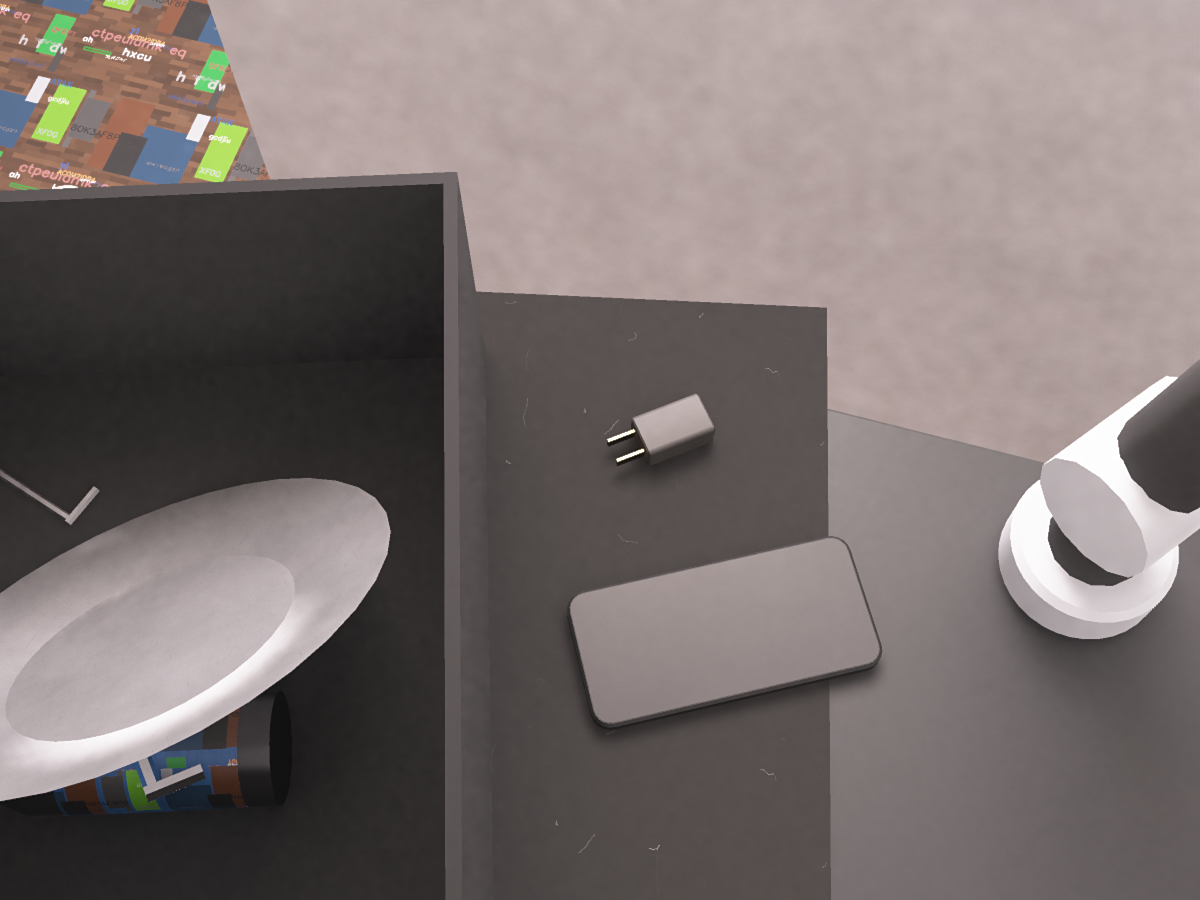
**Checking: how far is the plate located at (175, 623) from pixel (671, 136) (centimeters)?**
About 59.8 cm

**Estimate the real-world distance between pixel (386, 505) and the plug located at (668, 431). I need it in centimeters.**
About 15.7 cm

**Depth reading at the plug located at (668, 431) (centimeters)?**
About 81.5 cm

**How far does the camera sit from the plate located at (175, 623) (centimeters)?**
About 71.6 cm

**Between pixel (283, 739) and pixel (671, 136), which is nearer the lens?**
Pixel (283, 739)

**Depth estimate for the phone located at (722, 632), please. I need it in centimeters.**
About 77.7 cm

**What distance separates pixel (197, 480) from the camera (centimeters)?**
About 82.1 cm

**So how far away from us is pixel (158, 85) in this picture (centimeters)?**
About 200.2 cm

